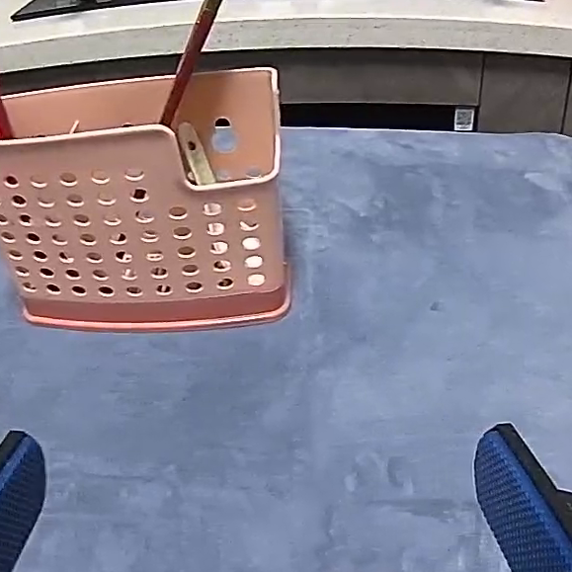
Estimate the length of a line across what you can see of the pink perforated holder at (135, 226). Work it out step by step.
Physical span ≈ 15.8 cm
Edges: (112, 82), (129, 330)
Span in pixels = √((129 - 112)² + (330 - 82)²) = 249 px
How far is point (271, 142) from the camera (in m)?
0.354
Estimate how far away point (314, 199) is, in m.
0.482
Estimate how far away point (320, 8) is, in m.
0.685
